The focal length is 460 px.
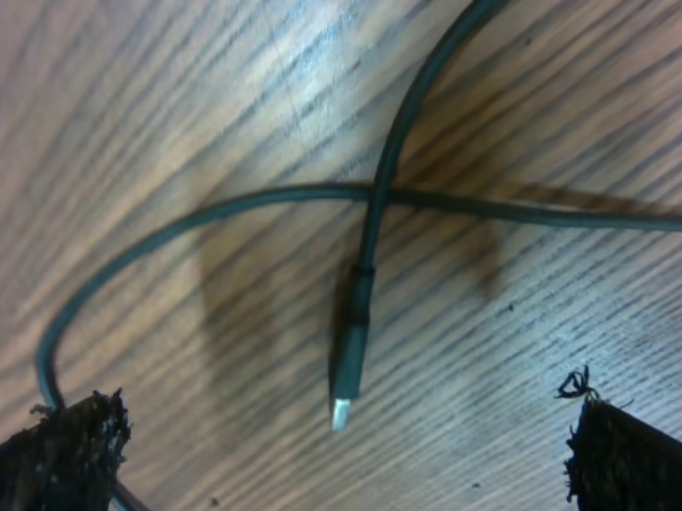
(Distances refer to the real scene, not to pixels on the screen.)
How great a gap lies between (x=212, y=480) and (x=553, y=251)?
0.440 feet

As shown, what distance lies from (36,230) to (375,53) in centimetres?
10.8

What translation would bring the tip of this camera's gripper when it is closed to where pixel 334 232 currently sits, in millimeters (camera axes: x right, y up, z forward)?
(-4, 41, 29)

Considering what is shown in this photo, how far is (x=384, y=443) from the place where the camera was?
0.146 meters

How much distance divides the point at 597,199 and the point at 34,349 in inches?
6.80

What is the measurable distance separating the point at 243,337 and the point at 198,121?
6.3cm

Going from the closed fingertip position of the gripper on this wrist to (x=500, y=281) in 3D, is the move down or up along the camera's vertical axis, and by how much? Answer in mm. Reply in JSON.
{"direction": "up", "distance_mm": 27}

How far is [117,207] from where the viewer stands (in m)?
0.129

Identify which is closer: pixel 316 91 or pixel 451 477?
pixel 316 91

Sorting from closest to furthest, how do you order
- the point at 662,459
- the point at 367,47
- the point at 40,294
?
the point at 662,459 → the point at 367,47 → the point at 40,294

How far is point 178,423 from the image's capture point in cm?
15.4

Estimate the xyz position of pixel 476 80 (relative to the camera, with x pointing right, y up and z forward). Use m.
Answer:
(0.032, 0.041, 0.106)

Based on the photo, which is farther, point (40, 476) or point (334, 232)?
point (334, 232)

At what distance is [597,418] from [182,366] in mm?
115

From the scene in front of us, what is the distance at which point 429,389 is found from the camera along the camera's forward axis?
137mm

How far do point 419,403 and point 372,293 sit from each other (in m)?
0.039

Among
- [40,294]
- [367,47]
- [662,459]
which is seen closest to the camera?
[662,459]

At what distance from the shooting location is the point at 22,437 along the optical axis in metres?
0.071

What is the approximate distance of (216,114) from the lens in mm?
117

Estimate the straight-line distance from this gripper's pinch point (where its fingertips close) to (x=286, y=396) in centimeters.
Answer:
5.4

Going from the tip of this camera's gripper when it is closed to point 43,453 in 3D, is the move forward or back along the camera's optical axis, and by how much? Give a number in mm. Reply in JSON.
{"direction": "back", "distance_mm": 24}

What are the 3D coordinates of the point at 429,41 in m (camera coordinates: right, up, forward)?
(0.020, 0.049, 0.105)

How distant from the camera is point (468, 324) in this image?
5.04 inches

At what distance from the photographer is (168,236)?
130mm

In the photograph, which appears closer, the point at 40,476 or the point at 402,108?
the point at 40,476

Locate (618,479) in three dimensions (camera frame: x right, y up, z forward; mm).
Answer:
(49, -40, 80)

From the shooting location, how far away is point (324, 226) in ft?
0.404
